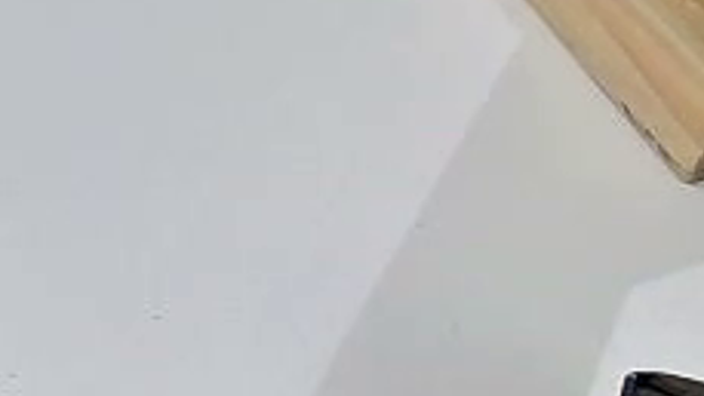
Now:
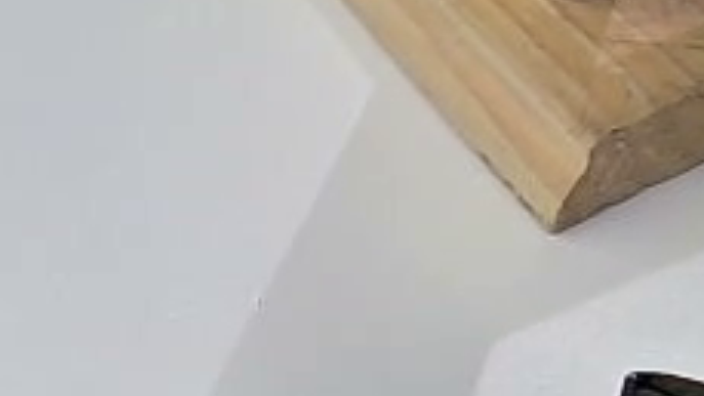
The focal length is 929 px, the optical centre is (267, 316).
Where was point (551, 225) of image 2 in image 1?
[690, 174]
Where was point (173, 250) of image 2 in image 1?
[322, 182]
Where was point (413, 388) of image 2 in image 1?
[552, 321]
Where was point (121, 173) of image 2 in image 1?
[272, 109]
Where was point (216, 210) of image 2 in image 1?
[363, 147]
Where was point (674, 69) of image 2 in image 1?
out of view
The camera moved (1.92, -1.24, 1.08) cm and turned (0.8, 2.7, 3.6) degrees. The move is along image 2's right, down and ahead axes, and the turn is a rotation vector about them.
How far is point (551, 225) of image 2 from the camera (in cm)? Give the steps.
Same point in image 1: (690, 174)
Lens distortion: small
Without the rotation = (690, 174) rotated by (-0.8, -2.7, -3.6) degrees = (628, 166)
Parallax in x = 628 - 551 = 77 px
Pixels from centre = 628 - 267 = 361 px
Depth = (focal length · move right - pixels from centre · move ahead) / parallax = (929 · 1.92 - 361 · 1.08) / 77 = (1783.68 - 389.88) / 77 = 1393.8 / 77 = 18.1 cm
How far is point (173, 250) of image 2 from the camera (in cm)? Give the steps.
Same point in image 1: (322, 182)
Lens distortion: small
Without the rotation = (322, 182) rotated by (-0.8, -2.7, -3.6) degrees = (270, 194)
Parallax in x = 270 - 173 = 97 px
Pixels from centre = 270 - 267 = 3 px
Depth = (focal length · move right - pixels from centre · move ahead) / parallax = (929 · 1.92 - 3 · 1.08) / 97 = (1783.68 - 3.24) / 97 = 1780.44 / 97 = 18.4 cm
